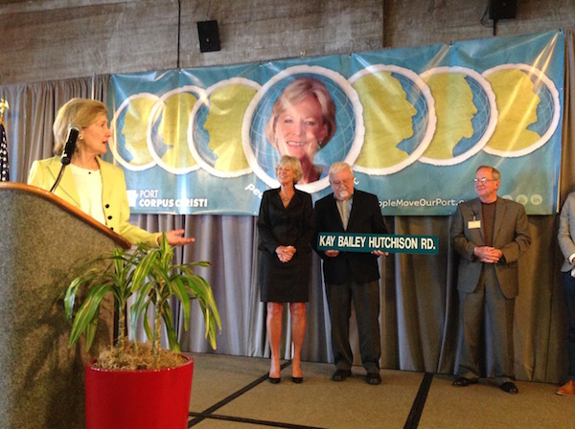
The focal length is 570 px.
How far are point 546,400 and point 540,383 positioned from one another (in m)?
0.55

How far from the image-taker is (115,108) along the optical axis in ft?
18.0

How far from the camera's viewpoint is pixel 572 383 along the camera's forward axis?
3.80 meters

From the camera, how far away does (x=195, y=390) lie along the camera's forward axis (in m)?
3.75

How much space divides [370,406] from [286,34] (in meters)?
3.29

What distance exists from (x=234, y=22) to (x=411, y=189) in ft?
7.56

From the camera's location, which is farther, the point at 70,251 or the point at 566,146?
the point at 566,146

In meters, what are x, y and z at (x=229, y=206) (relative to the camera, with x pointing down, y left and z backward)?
(-0.07, 0.51, -5.04)

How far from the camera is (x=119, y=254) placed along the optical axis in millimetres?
2094

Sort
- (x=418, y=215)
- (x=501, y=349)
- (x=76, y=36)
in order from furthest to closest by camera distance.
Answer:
1. (x=76, y=36)
2. (x=418, y=215)
3. (x=501, y=349)

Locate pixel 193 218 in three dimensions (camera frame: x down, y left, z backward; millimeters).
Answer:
(40, 876, -5277)

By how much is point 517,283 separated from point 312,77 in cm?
235

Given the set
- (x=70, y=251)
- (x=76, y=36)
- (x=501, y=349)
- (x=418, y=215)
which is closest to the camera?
(x=70, y=251)

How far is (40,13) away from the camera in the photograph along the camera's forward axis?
5980 mm

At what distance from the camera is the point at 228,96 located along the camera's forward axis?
5.11 m

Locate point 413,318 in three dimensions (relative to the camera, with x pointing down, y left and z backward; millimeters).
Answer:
(834, -1011, -4562)

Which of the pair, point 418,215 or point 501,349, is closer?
point 501,349

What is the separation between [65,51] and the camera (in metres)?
5.88

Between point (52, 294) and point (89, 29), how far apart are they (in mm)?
4629

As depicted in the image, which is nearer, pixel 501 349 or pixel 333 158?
pixel 501 349

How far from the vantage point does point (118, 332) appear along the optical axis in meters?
2.20

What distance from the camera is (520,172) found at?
167 inches

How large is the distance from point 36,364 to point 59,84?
4575mm
